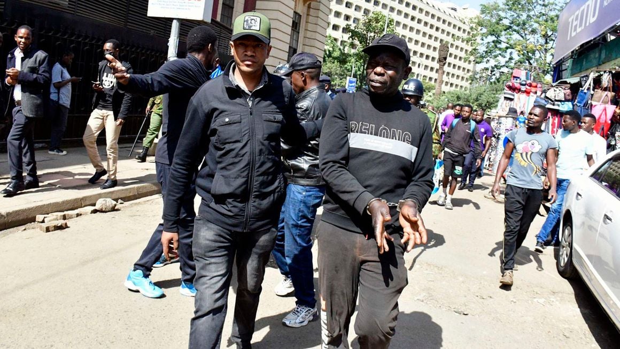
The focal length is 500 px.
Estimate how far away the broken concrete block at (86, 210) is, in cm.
620.3
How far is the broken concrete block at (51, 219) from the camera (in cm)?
552.7
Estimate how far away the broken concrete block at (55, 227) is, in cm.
536.7
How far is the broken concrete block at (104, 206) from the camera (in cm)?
635.9
